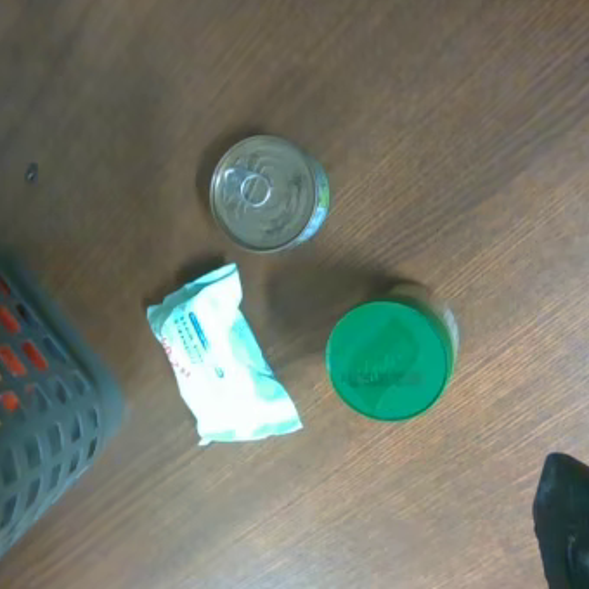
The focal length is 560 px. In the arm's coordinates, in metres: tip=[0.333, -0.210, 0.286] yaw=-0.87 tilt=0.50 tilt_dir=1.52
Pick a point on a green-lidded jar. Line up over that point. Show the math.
Green-lidded jar: pixel (392, 347)
Where the gripper would land: (411, 308)
Error right in the image ~ -0.009 m
Error up in the image ~ -0.021 m
Image right, in the arm's axes = (cos(yaw), sin(yaw)) = (cos(-0.87), sin(-0.87)) = (0.645, -0.764)
Image up, in the arm's axes = (-sin(yaw), cos(yaw)) = (0.764, 0.645)
Move = error right * image right + error up * image up = -0.009 * (0.645, -0.764) + (-0.021) * (0.764, 0.645) = (-0.022, -0.007) m
Goal = tip + move = (0.333, -0.210) + (-0.022, -0.007) = (0.311, -0.217) m
Distance to move = sqrt((-0.022)**2 + (-0.007)**2) = 0.023 m
Lined up before the move (within 0.02 m)? 0.023 >= 0.02, so no
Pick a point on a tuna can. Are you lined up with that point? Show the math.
Tuna can: pixel (269, 184)
Where the gripper would land: (411, 308)
Error right in the image ~ -0.097 m
Error up in the image ~ 0.069 m
Image right, in the arm's axes = (cos(yaw), sin(yaw)) = (cos(-0.87), sin(-0.87)) = (0.645, -0.764)
Image up, in the arm's axes = (-sin(yaw), cos(yaw)) = (0.764, 0.645)
Move = error right * image right + error up * image up = -0.097 * (0.645, -0.764) + 0.069 * (0.764, 0.645) = (-0.010, 0.119) m
Goal = tip + move = (0.333, -0.210) + (-0.010, 0.119) = (0.323, -0.091) m
Distance to move = sqrt((-0.010)**2 + 0.119**2) = 0.119 m
Lined up (within 0.02 m)? 0.119 >= 0.02, so no
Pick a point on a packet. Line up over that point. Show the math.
Packet: pixel (234, 395)
Where the gripper would land: (411, 308)
Error right in the image ~ -0.120 m
Error up in the image ~ -0.073 m
Image right, in the arm's axes = (cos(yaw), sin(yaw)) = (cos(-0.87), sin(-0.87)) = (0.645, -0.764)
Image up, in the arm's axes = (-sin(yaw), cos(yaw)) = (0.764, 0.645)
Move = error right * image right + error up * image up = -0.120 * (0.645, -0.764) + (-0.073) * (0.764, 0.645) = (-0.133, 0.045) m
Goal = tip + move = (0.333, -0.210) + (-0.133, 0.045) = (0.200, -0.165) m
Distance to move = sqrt((-0.133)**2 + 0.045**2) = 0.140 m
Lined up before the move (within 0.02 m)? 0.140 >= 0.02, so no
